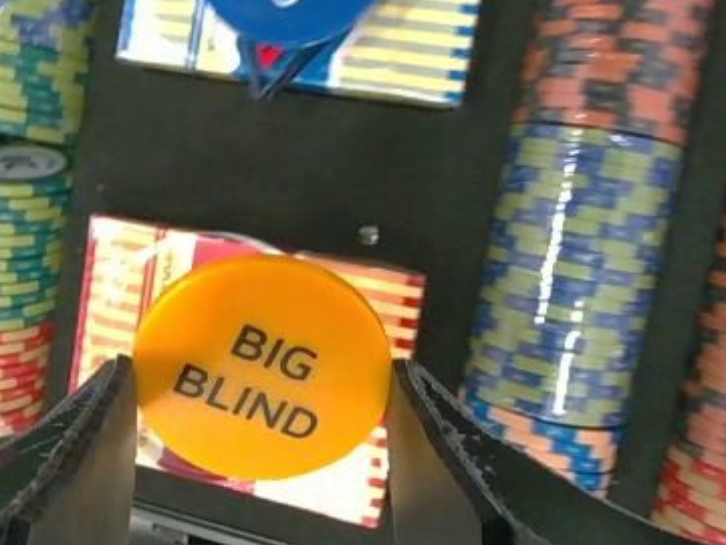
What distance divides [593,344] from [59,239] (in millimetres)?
144

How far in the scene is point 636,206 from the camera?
0.18 m

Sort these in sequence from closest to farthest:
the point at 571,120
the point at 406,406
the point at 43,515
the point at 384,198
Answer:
the point at 43,515 < the point at 406,406 < the point at 571,120 < the point at 384,198

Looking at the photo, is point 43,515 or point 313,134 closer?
point 43,515

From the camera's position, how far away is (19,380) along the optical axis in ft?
0.71

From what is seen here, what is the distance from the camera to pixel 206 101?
208 mm

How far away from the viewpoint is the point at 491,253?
195 millimetres

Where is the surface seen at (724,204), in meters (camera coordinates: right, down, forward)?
(0.083, -0.016, 0.190)

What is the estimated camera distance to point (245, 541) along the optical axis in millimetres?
216

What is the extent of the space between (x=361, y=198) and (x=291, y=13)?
5.0 centimetres

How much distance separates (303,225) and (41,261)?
7.6 cm

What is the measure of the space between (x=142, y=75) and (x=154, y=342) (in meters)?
0.10

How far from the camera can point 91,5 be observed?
0.21 meters

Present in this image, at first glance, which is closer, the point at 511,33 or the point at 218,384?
the point at 218,384

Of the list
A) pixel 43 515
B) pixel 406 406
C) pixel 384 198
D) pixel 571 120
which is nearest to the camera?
pixel 43 515

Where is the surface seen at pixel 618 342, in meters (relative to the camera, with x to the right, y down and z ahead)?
(0.057, 0.016, 0.185)

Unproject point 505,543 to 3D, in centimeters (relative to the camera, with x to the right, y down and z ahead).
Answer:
(1.3, 2.5, 7.3)

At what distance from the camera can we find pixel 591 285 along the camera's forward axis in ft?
0.60

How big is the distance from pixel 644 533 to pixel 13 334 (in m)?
0.19

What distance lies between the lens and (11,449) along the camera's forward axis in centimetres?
9.5

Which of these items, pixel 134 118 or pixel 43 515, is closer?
pixel 43 515

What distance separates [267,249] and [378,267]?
29 millimetres

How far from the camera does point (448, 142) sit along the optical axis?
0.20 meters
